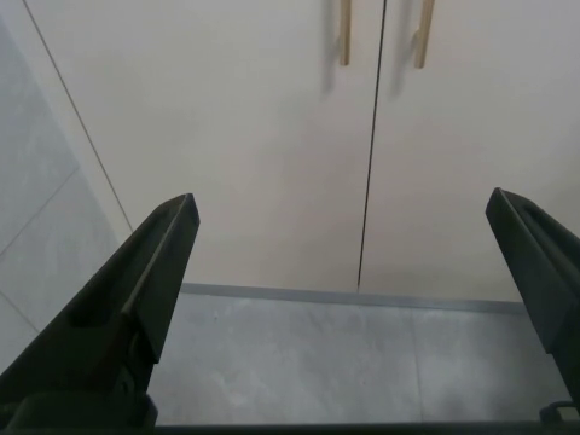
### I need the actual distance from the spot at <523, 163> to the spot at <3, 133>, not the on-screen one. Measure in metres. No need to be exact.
~0.65 metres

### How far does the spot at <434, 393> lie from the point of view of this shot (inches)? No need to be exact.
~27 inches

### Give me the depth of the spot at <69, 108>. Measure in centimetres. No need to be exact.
~54 centimetres

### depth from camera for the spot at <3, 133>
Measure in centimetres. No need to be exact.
~48 centimetres

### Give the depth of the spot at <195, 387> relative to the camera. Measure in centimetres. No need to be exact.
~72 centimetres

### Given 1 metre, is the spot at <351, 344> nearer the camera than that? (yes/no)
Yes

